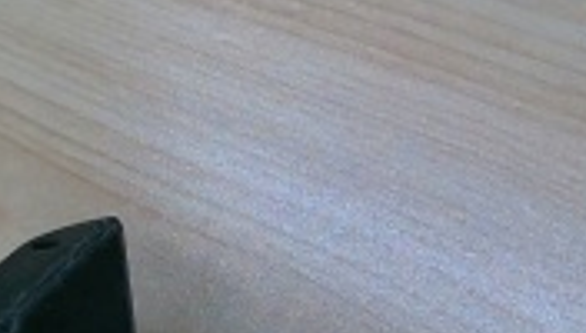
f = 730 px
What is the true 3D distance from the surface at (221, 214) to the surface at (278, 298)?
1.7 centimetres
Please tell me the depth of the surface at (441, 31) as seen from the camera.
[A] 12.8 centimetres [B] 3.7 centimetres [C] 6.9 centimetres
A
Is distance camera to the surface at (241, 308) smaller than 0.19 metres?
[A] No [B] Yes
B
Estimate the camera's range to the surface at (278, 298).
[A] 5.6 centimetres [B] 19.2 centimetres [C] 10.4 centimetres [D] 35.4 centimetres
C
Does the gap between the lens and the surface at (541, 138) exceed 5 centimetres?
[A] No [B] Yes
B
